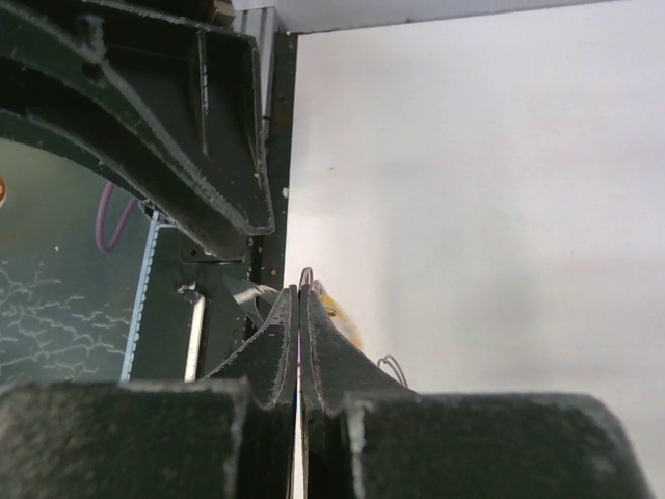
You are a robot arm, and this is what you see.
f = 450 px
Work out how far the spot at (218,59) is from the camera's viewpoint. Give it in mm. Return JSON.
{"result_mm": 177}

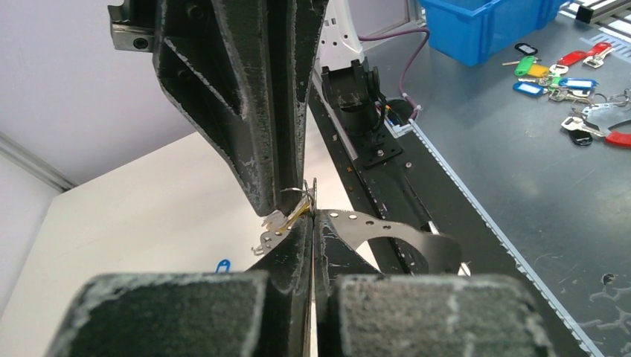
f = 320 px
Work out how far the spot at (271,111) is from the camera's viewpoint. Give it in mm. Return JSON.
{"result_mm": 115}

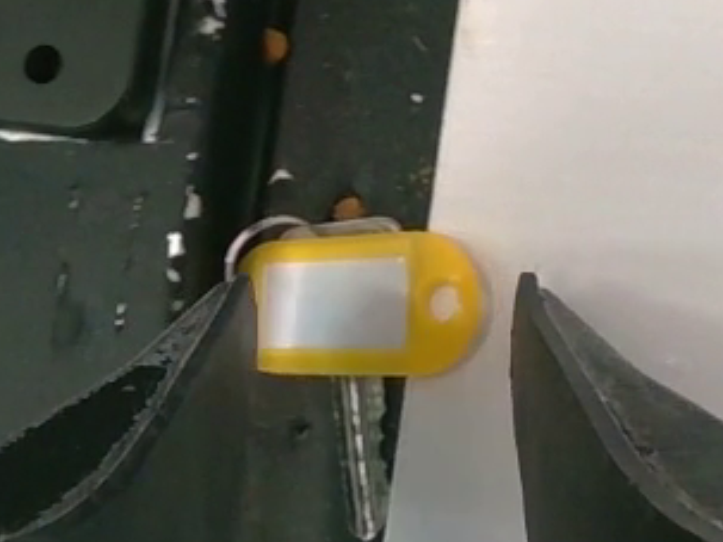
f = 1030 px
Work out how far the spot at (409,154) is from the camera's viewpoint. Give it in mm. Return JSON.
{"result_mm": 167}

